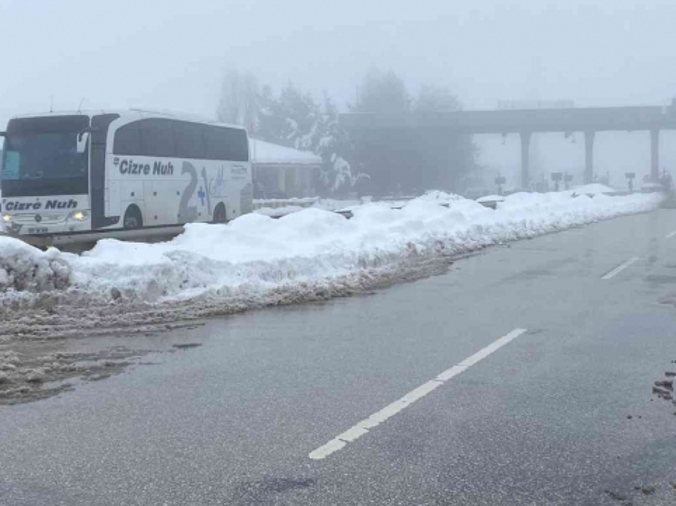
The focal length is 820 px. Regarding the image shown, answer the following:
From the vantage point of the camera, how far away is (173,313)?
35.2 ft

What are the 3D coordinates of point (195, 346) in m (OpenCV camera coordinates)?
(-1.48, 0.97, 8.60)

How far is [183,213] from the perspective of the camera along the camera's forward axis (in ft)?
82.6

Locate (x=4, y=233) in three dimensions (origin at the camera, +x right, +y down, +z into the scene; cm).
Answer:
(-846, -50, 2071)

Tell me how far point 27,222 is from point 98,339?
12901 mm

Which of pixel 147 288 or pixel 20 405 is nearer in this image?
pixel 20 405

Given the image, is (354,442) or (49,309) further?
(49,309)

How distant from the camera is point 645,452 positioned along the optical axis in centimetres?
524

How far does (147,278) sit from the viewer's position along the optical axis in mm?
11914

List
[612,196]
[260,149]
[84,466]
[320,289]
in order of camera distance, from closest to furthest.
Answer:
[84,466], [320,289], [612,196], [260,149]

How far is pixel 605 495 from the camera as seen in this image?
4506mm

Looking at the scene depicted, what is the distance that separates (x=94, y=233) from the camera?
20815 millimetres

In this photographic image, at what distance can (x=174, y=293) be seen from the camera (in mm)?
12014

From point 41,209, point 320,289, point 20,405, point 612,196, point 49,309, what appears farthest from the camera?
point 612,196

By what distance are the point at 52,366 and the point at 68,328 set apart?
6.97 feet

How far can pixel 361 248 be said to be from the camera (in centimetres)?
1635

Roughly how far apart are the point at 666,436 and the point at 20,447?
419cm

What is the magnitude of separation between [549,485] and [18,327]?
6.93 metres

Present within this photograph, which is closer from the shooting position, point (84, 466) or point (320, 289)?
point (84, 466)

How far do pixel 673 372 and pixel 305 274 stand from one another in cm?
752

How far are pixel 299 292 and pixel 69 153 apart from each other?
10.7 meters

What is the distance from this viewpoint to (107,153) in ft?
68.7

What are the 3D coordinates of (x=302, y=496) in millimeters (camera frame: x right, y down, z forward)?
(-191, 1282, 4416)
